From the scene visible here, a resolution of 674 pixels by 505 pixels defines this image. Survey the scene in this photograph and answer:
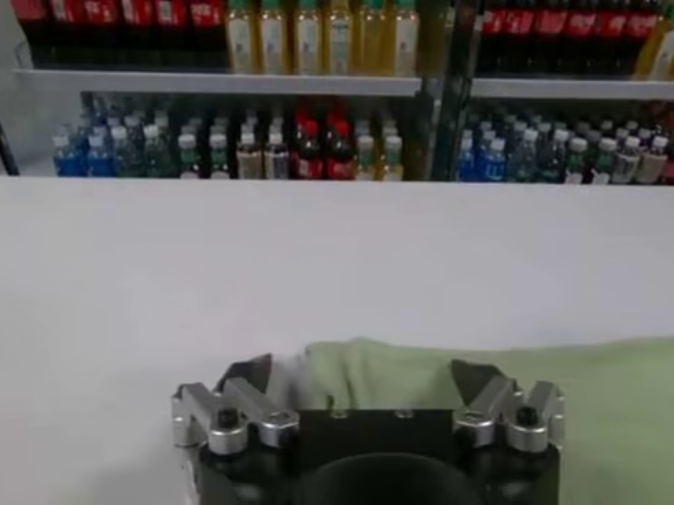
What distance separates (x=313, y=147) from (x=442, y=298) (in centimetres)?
88.2

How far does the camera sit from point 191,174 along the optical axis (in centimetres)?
111.2

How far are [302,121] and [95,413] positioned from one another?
99.4 cm

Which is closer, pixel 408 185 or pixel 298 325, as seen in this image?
pixel 298 325

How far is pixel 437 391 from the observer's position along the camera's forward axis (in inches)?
8.56

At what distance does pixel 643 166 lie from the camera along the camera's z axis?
1186 mm

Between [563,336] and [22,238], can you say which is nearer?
[563,336]

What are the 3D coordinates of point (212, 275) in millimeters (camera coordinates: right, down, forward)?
(-79, 14, 285)

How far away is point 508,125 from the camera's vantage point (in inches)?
47.77

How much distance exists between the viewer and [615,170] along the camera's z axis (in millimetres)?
1186

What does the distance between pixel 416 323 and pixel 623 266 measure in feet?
0.54

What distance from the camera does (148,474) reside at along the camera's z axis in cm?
17.9

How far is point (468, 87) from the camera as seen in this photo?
971 mm

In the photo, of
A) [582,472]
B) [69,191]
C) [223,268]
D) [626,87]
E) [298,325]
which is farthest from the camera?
[626,87]

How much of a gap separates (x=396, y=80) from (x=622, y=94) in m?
0.55

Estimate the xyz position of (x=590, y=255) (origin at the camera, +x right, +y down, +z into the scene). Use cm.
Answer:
(18.0, 0.2, 32.0)

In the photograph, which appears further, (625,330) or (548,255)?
(548,255)

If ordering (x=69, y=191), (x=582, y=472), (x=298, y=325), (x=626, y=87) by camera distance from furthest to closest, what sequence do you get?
(x=626, y=87) > (x=69, y=191) > (x=298, y=325) > (x=582, y=472)

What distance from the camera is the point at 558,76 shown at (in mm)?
1068

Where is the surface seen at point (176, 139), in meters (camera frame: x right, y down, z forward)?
(-0.398, -0.279, 1.119)

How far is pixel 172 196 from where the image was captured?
1.197ft

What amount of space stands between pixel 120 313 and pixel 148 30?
0.91m

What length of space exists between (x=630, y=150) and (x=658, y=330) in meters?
1.11
